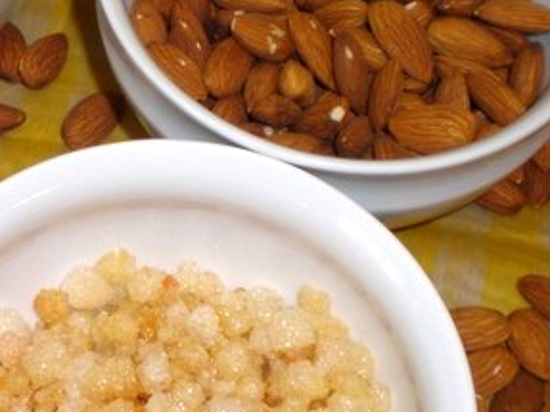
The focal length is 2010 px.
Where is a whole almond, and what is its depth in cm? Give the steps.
Pixel: (432, 127)
Opposite edges: (388, 127), (476, 129)
Span in the image = √((476 - 388)² + (129 - 127)²) = 88 px
Real span ≈ 2.1 cm
Depth = focal length · real span / span in the image = 2010 · 2.1 / 88 = 48.0 cm
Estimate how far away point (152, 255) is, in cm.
48.0
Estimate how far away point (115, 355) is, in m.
0.460
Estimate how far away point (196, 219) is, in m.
0.468
